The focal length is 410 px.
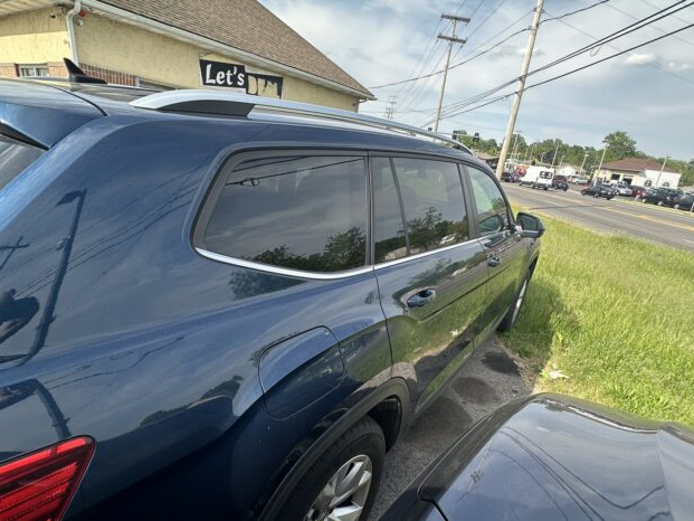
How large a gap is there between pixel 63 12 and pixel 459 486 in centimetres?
1048

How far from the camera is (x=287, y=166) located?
1540 mm

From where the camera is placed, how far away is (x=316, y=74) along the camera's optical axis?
44.3ft

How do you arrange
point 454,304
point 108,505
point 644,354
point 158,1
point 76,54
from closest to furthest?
point 108,505
point 454,304
point 644,354
point 76,54
point 158,1

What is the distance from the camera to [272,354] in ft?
4.15

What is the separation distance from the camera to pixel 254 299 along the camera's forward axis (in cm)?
130

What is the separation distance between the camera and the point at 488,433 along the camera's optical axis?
163 cm

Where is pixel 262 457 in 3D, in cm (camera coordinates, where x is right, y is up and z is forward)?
(-25, -59, 124)

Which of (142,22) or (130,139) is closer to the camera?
(130,139)

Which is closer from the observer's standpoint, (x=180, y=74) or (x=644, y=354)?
(x=644, y=354)

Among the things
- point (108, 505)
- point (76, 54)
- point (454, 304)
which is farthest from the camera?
point (76, 54)

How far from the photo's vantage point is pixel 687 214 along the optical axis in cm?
3288

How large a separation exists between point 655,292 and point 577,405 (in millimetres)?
6465

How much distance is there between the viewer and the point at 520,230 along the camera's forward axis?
370cm

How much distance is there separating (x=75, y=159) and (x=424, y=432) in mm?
2612

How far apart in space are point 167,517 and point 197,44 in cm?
1137

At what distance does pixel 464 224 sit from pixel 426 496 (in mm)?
1831

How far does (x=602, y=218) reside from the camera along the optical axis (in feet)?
66.2

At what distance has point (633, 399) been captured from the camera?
3417 millimetres

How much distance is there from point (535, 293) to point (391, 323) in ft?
14.6

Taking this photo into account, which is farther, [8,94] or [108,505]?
[8,94]

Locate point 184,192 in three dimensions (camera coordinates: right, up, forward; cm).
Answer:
(-47, 20, 122)

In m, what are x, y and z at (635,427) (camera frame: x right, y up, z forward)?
(1.28, -0.74, 1.70)
